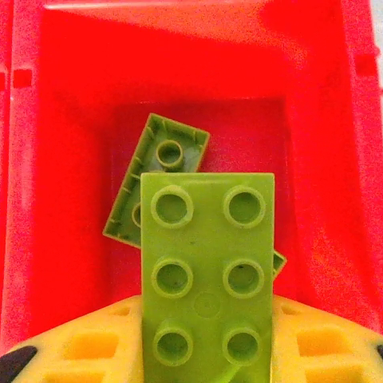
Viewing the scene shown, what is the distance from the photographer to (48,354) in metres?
0.06

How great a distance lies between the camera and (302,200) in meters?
0.15

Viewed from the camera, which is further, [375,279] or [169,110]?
[169,110]

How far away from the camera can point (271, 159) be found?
0.17m

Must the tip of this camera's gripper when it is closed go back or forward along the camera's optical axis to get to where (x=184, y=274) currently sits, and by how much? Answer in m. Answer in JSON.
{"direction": "back", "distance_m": 0.020}

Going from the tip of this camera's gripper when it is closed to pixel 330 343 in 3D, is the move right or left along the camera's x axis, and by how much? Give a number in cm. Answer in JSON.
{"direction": "right", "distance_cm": 2.7}

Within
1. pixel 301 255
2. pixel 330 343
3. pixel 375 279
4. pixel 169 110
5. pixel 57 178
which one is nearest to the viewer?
pixel 330 343

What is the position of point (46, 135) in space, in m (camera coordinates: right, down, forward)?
(-0.049, -0.019, 0.105)

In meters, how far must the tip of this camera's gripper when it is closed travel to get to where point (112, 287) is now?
0.09

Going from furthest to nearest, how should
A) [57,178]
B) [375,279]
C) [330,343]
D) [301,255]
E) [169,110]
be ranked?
[169,110] > [301,255] > [57,178] > [375,279] > [330,343]

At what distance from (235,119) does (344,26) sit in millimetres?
80

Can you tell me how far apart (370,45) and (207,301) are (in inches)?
3.73

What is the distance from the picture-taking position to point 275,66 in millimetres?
142

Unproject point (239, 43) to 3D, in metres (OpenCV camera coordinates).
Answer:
(0.019, -0.059, 0.125)

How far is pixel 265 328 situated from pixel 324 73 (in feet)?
0.32

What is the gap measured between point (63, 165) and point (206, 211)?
0.07 metres

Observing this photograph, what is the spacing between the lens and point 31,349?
0.204 feet

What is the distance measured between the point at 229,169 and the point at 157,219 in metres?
0.11

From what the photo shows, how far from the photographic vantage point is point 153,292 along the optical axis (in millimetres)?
74

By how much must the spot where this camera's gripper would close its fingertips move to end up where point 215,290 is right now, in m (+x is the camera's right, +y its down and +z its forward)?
(0.004, -0.013, -0.020)

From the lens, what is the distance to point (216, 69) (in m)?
0.14

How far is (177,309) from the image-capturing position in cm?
7.3

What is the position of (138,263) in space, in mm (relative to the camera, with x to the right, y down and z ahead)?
(-28, 38, 167)

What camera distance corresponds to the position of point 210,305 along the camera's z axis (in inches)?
2.87

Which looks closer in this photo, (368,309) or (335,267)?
(368,309)

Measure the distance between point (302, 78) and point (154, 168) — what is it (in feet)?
0.27

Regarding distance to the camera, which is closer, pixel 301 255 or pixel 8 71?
pixel 8 71
